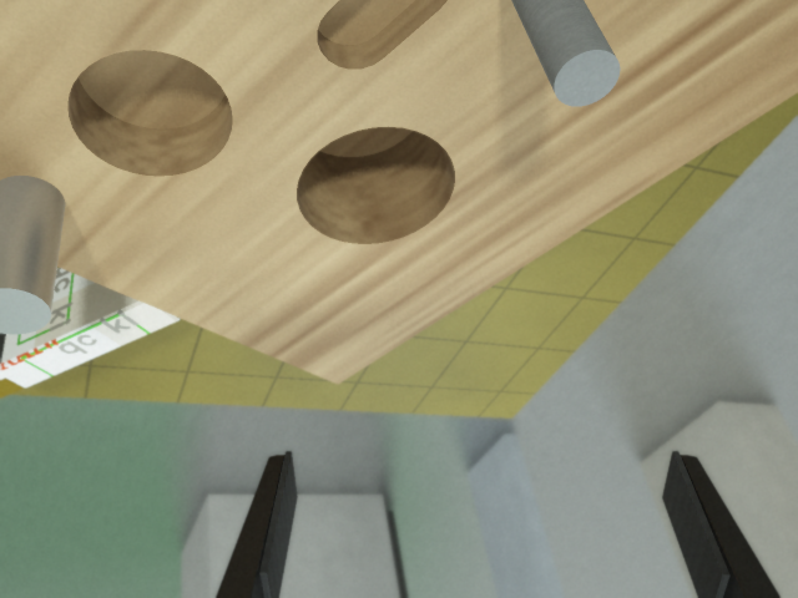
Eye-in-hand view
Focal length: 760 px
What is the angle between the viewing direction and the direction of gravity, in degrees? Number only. 53
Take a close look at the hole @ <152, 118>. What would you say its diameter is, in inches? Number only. 1.3
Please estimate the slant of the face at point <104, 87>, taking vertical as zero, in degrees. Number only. 90
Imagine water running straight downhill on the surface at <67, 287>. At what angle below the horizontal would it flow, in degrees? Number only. 90
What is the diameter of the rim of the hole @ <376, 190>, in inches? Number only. 1.5
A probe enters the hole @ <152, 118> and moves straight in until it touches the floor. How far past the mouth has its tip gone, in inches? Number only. 0.6
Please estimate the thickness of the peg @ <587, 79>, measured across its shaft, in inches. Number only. 0.4
